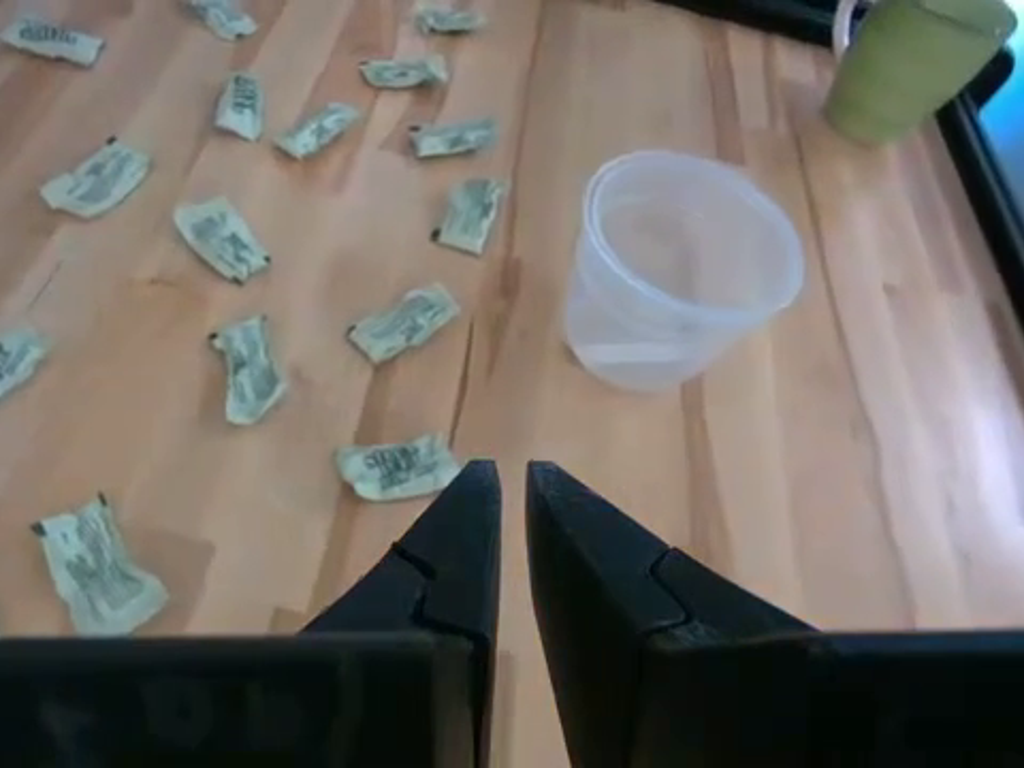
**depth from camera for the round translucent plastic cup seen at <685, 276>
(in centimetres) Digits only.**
39.2

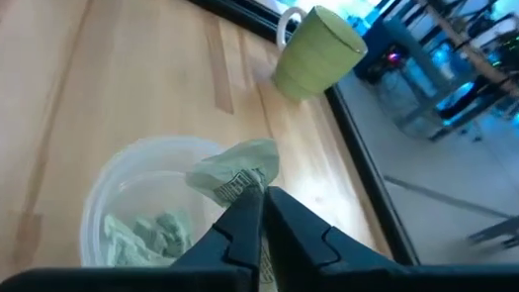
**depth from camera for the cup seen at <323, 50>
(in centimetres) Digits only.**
37.4

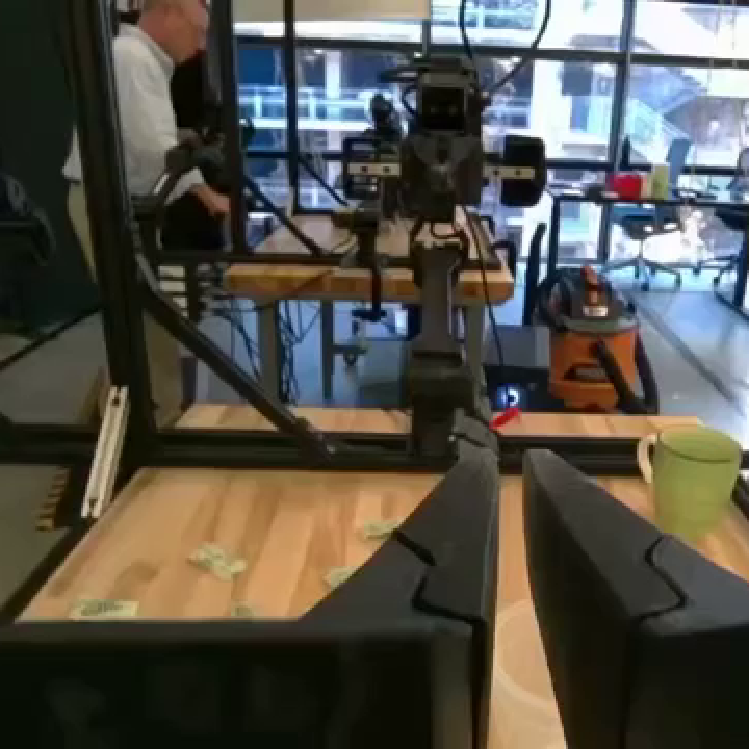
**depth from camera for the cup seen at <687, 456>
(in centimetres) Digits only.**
69.0

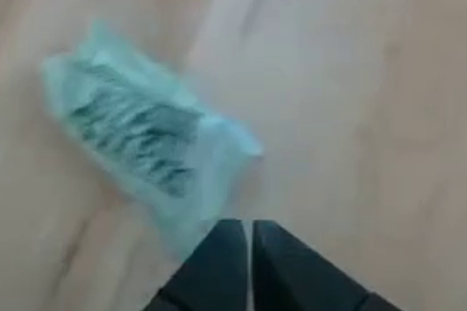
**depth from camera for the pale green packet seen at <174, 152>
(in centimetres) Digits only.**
11.8

